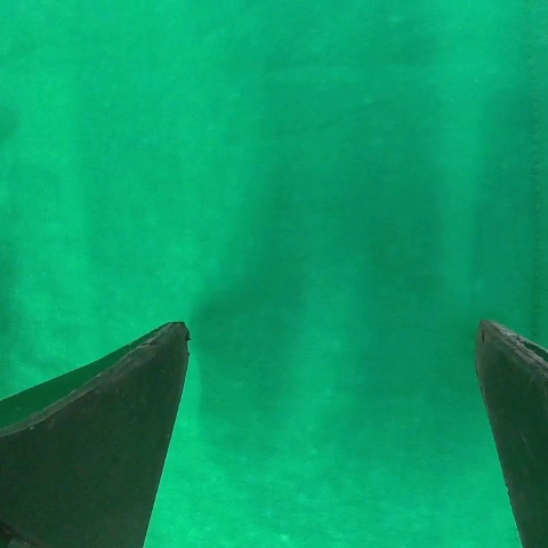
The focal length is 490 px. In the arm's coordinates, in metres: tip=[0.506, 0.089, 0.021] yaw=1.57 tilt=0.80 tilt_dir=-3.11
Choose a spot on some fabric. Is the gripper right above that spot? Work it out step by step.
Fabric: pixel (301, 176)
Spot straight below the gripper: (331, 327)
Gap right in the image ≈ -0.009 m
Gap up in the image ≈ 0.048 m
Image right, in the arm's axes = (cos(yaw), sin(yaw)) = (cos(1.57), sin(1.57)) = (0.001, 1.000)
Image up, in the arm's axes = (-sin(yaw), cos(yaw)) = (-1.000, 0.001)
Move = gap right · image right + gap up · image up = -0.009 · (0.001, 1.000) + 0.048 · (-1.000, 0.001) = (-0.048, -0.009) m
New position = tip + move = (0.506, 0.089) + (-0.048, -0.009) = (0.458, 0.080) m
Distance to move = √((-0.048)² + (-0.009)²) = 0.049 m
Lined up (within 0.02 m)? 0.049 ≥ 0.02, so no
